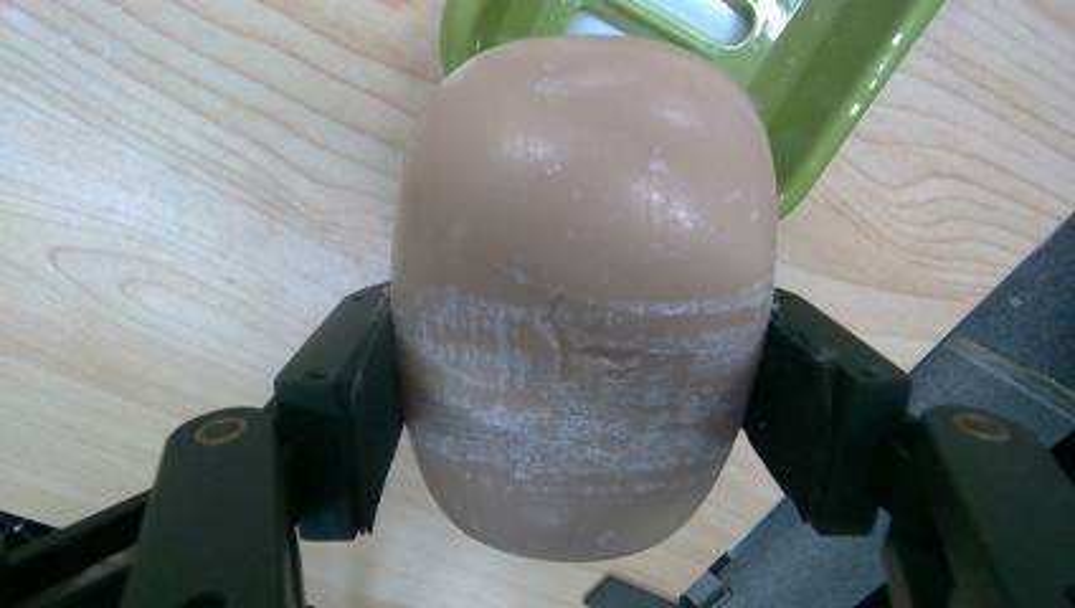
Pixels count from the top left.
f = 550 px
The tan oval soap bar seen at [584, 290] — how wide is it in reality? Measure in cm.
I'd put it at 5.4 centimeters.
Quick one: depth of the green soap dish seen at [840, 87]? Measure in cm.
The camera is 12.1 centimeters from the green soap dish seen at [840, 87].
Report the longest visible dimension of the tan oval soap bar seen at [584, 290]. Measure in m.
Roughly 0.076 meters at its longest.
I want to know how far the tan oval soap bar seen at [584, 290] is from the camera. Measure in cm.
Looks like 7.0 centimeters.
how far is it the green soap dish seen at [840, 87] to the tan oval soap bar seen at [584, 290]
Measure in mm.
It's about 92 millimeters.
